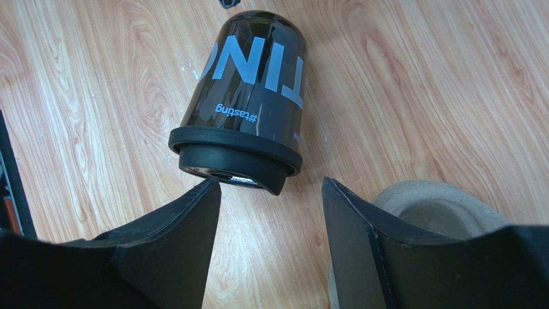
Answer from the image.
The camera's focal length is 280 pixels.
**Question:** What's the distance to the spot at pixel x=122, y=81 from the camera position (mm)? Digits only.
**Answer:** 261

**Question:** Does the spot at pixel x=342, y=94 lie farther from the camera than the spot at pixel x=95, y=62? True or false?
**Answer:** false

**Question:** which is nearer, the spot at pixel x=49, y=179 or the spot at pixel x=236, y=296
**Answer:** spot at pixel x=236, y=296

**Question:** Give the depth of the spot at pixel x=230, y=204 relative to the camera. (in mm) Digits only.
**Answer:** 237

